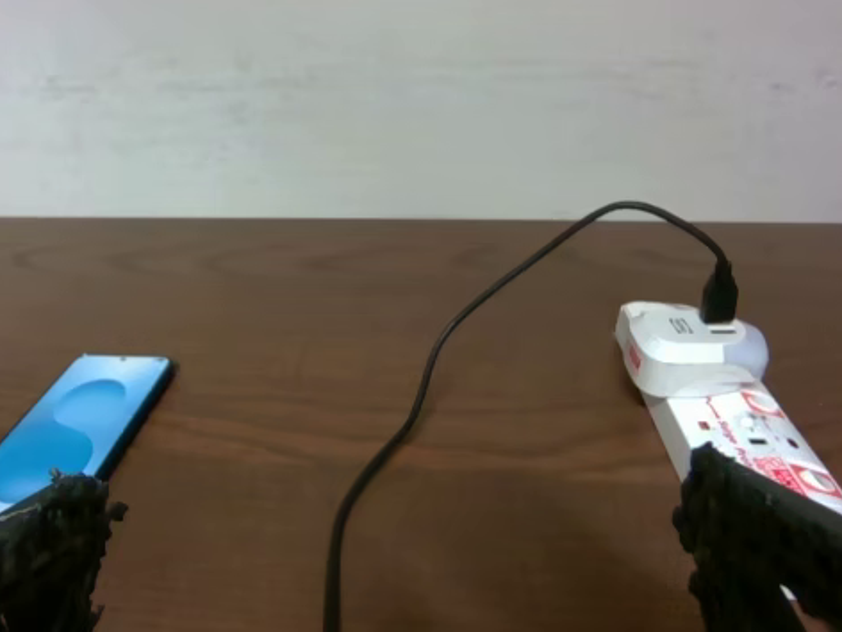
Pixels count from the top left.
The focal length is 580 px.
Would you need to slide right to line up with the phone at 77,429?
no

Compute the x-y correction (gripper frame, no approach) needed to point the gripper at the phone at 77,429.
7.1 in left, 5.5 in down

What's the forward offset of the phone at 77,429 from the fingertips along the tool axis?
approx. 8.3 in

